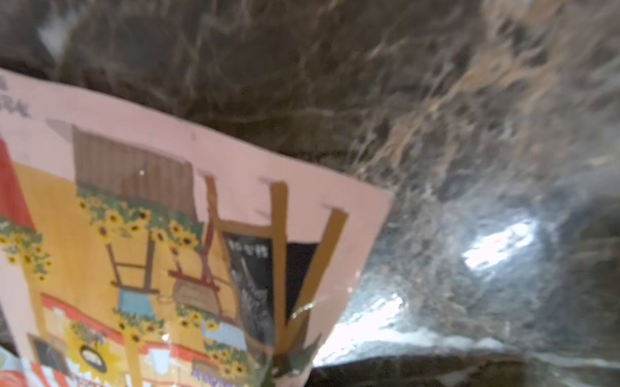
distance from camera to pixel [547, 142]?
82 millimetres
Please tell me the depth of pixel [600, 335] as seen from the camera.
100 millimetres
Compute the depth of pixel [318, 345] in camera coordinates.
99 millimetres
What's the camera depth reading for pixel [41, 122]?
83 millimetres
Where along the depth axis is pixel [602, 203], counting from the camera?
86 millimetres
Tell me how far into the scene pixel [444, 97] sits, measured from the camera.
79 millimetres
